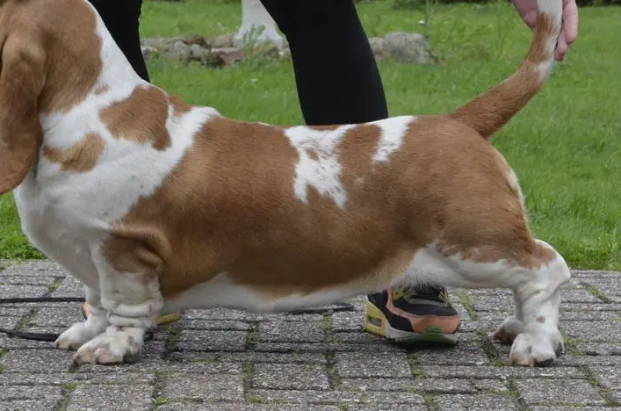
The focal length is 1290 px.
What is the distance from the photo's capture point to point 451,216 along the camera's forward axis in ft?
11.7

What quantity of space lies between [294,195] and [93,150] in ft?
1.85

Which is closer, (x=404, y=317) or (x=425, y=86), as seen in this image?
(x=404, y=317)

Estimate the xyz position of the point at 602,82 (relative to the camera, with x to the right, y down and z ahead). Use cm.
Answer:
(251, -106, 1111)

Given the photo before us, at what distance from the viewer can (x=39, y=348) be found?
12.4ft

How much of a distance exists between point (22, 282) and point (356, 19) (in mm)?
1632

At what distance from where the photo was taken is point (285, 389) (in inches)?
133

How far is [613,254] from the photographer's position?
17.3 feet

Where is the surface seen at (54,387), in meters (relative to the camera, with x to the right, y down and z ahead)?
(-0.66, 0.47, 3.34)

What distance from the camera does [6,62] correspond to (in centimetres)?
336

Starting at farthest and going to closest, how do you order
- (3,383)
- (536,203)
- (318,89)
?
(536,203)
(318,89)
(3,383)

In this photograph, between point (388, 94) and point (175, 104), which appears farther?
point (388, 94)

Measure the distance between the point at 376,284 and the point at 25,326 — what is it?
115 centimetres

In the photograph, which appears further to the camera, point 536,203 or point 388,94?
point 388,94

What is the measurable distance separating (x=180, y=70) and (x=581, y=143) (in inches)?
157

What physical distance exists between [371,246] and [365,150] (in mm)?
271

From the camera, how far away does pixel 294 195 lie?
358 centimetres

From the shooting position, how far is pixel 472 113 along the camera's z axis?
3.74 m

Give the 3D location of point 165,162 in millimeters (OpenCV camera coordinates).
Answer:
(-393, -118, 3499)

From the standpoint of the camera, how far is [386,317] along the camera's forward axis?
3921 millimetres

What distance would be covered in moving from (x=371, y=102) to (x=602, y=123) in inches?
207

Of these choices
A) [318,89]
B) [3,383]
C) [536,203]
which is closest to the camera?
[3,383]

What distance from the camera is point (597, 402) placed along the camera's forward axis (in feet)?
10.8
